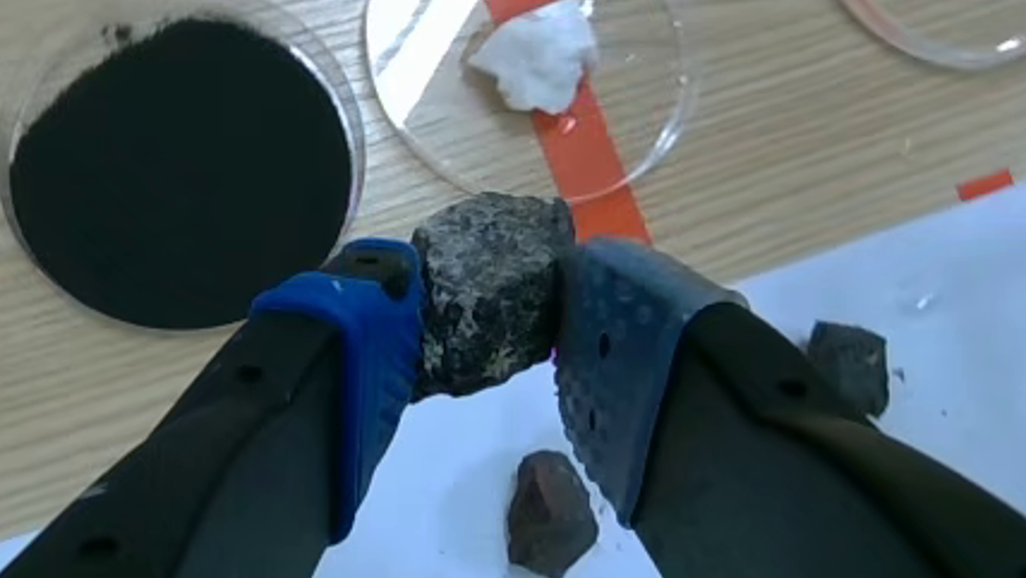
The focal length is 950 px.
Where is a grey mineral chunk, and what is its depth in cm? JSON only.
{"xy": [490, 250], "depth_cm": 14.9}
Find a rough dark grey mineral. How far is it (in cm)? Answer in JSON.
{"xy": [550, 521], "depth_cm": 21.6}
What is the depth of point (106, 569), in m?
0.076
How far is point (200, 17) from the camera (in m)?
0.247
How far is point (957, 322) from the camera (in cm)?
26.4
